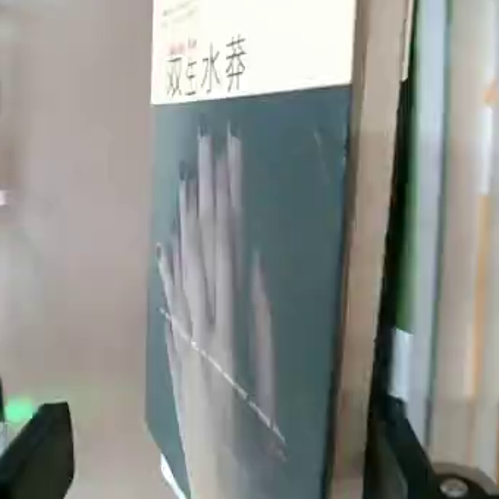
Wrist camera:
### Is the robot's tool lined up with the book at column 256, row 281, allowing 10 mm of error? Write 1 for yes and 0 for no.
0

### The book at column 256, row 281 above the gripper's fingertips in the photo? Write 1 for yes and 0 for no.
1

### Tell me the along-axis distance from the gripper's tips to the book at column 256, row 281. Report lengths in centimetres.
2.2 cm

